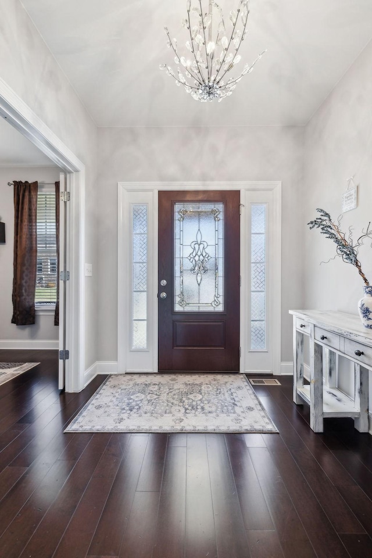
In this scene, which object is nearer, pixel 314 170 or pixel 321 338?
pixel 321 338

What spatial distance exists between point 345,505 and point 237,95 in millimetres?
3144

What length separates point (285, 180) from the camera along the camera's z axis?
3473 mm

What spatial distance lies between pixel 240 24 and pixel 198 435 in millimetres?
2819

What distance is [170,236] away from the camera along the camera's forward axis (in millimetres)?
3482

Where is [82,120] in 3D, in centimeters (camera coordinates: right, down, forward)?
(-103, -157, 307)

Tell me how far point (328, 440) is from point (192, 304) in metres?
1.86

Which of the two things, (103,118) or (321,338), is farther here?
(103,118)

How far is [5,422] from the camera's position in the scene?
2332 millimetres

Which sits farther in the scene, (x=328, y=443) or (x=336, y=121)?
(x=336, y=121)

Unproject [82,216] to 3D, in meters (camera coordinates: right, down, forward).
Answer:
(-1.02, -0.62, 3.04)

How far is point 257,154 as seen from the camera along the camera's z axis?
11.4ft

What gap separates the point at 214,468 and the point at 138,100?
311 centimetres

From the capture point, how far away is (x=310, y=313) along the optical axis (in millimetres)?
2588

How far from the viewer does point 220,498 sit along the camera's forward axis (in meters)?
1.53

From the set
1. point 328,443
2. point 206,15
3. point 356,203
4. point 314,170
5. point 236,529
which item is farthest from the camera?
point 314,170

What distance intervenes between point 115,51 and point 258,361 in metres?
3.20

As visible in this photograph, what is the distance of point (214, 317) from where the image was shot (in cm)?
349

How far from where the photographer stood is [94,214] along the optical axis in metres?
3.42

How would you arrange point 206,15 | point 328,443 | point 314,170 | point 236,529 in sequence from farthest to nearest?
point 314,170, point 328,443, point 206,15, point 236,529

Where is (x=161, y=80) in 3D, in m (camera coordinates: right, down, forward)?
(-0.21, -1.72, 2.67)

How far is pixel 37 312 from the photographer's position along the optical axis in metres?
4.66

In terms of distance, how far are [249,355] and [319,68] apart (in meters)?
2.79
